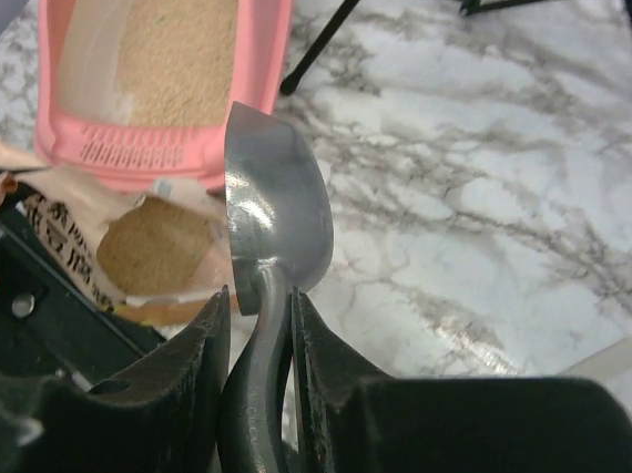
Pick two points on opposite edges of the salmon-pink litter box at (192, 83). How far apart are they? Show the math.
Real size ~ 26.5 cm
Edges: (39, 83), (278, 83)
Size in pixels = 278 - 39 = 239 px
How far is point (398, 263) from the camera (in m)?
0.467
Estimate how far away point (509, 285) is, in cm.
44.1
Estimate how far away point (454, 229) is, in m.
0.464
